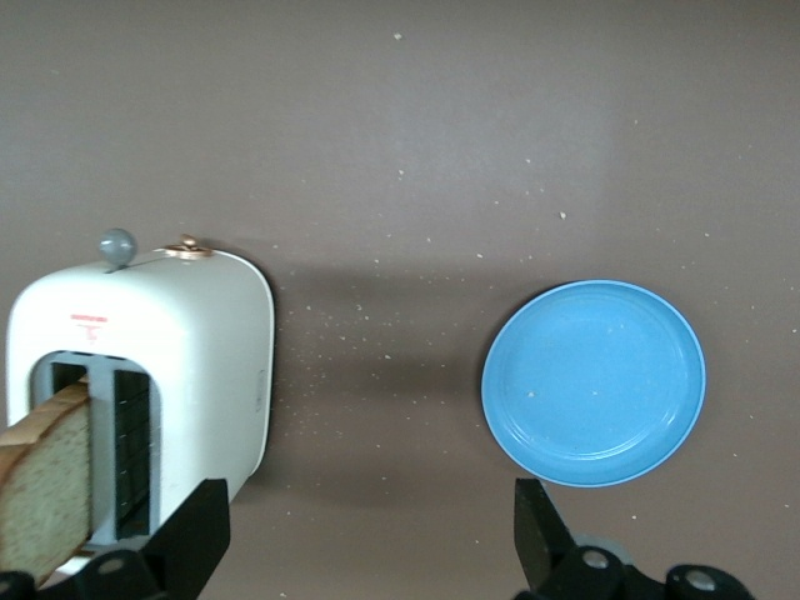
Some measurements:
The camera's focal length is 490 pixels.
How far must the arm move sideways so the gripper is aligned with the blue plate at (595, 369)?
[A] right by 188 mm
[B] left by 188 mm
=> A
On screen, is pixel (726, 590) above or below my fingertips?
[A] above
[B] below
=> B
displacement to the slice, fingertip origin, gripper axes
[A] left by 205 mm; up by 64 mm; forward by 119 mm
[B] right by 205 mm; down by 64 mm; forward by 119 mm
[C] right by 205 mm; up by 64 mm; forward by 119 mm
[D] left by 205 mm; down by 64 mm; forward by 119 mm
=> D
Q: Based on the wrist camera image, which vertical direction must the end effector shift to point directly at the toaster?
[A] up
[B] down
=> A
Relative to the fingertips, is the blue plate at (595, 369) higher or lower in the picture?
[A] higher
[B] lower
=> A
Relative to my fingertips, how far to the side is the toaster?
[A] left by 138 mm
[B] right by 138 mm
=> A
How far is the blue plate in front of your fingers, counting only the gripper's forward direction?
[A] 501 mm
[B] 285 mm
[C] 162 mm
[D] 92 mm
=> B
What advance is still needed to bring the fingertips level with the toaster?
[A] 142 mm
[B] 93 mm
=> A
